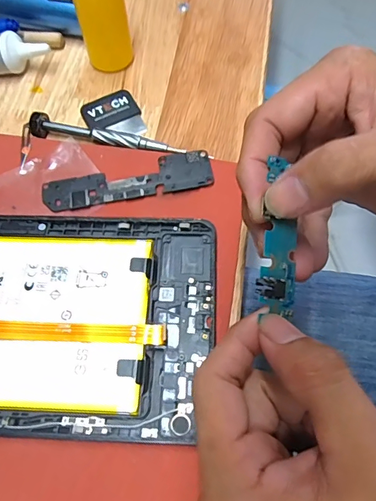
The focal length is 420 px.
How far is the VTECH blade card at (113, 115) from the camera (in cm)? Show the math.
Edges: (80, 112), (141, 112)
True size across the view ≈ 4.4 cm
Apparent size = 141 − 80 = 61 px
Depth = focal length × true size ÷ apparent size = 420 × 4.4 ÷ 61 = 30.3 cm
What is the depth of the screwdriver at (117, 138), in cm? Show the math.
Edges: (30, 116), (185, 153)
True size across the view ≈ 11.0 cm
Apparent size = √((185 − 30)² + (153 − 116)²) = 159 px
Depth = focal length × true size ÷ apparent size = 420 × 11.0 ÷ 159 = 29.1 cm
